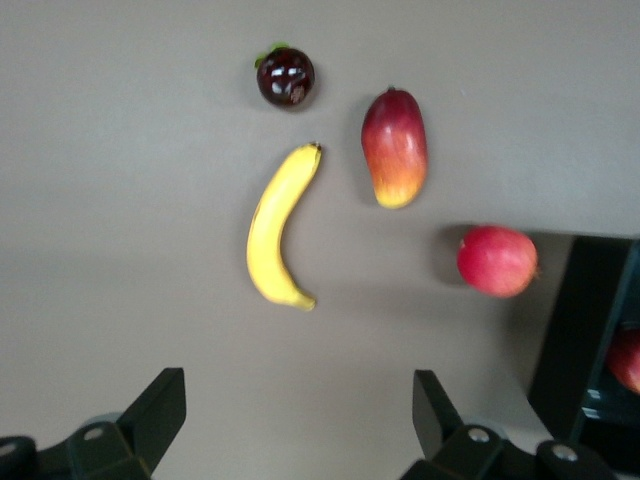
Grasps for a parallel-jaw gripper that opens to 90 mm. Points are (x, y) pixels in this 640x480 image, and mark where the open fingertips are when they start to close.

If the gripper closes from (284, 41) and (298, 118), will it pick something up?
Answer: Yes

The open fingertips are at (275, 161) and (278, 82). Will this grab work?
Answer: No

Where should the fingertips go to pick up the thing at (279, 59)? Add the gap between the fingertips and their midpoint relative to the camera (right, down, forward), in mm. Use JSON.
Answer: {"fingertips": [[254, 99], [321, 63]], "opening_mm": 82, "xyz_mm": [-39, -177, 419]}

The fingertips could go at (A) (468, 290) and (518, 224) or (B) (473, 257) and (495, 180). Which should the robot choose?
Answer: A

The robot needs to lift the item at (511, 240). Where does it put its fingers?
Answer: [[472, 294], [514, 221]]

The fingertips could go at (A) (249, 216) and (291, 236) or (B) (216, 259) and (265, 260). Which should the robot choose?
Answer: A

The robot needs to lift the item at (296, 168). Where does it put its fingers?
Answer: [[245, 226], [295, 229]]

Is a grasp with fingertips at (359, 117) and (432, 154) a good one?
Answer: Yes

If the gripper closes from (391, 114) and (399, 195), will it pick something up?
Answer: No

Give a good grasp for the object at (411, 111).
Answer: [[353, 156], [432, 140]]

